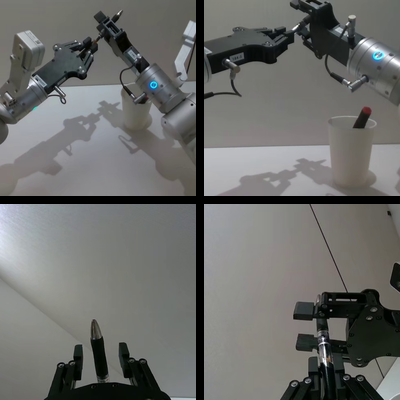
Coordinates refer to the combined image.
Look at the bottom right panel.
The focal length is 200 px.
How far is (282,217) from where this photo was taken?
17.08 inches

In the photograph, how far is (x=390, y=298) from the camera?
638 millimetres

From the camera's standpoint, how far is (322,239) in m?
0.50

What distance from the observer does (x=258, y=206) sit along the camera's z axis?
1.322 ft

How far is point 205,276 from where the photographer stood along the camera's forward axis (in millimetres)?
322

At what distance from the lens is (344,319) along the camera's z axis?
483mm

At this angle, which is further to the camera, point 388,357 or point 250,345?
point 388,357

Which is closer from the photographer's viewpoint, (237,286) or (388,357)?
(237,286)

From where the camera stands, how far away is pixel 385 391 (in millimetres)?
487

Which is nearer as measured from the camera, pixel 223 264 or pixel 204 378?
pixel 204 378

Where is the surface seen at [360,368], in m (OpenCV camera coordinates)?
(0.145, 0.164, 0.480)

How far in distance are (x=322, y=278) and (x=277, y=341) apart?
0.625 feet

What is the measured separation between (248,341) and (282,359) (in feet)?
0.24

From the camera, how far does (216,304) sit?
0.32m

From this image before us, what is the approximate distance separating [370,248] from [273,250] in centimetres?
36.1

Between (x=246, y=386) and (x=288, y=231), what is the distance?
319mm

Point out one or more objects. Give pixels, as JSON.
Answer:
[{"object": "pen", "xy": [324, 362]}]

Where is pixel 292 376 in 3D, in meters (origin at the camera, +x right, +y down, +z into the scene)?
(-0.016, 0.139, 0.374)
